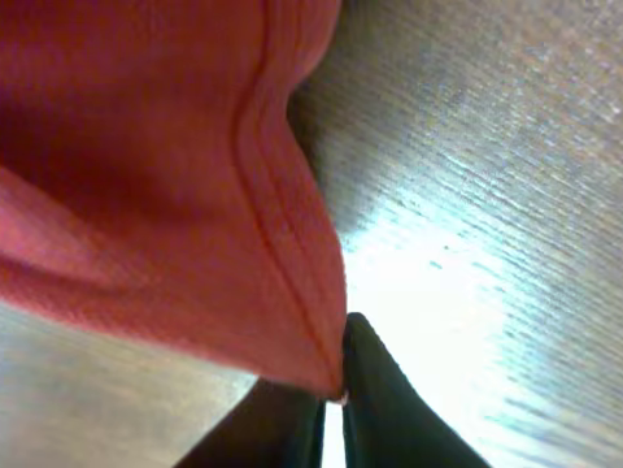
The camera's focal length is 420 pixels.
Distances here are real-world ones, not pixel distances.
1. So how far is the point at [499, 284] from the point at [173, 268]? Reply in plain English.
Approximately 8.3 cm.
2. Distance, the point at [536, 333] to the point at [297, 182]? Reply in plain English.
Roughly 8.4 cm.
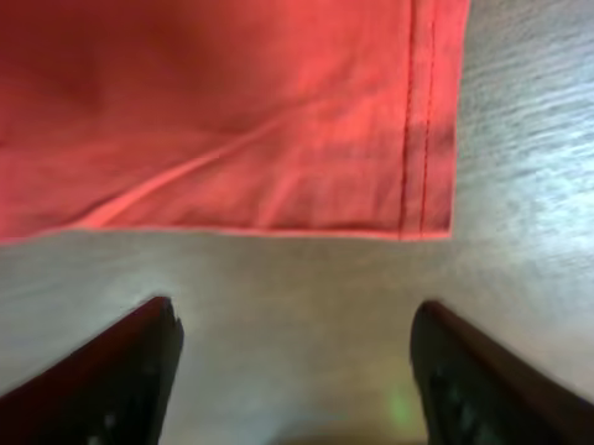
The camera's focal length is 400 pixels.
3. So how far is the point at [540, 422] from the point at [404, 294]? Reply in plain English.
Approximately 10.9 cm.
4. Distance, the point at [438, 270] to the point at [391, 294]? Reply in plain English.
Roughly 2.2 cm.
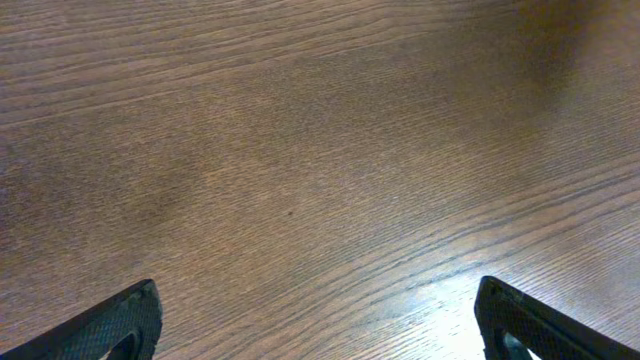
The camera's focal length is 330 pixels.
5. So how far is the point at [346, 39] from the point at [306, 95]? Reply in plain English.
Approximately 5.0 cm.
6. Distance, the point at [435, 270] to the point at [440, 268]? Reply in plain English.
Roughly 0.4 cm.
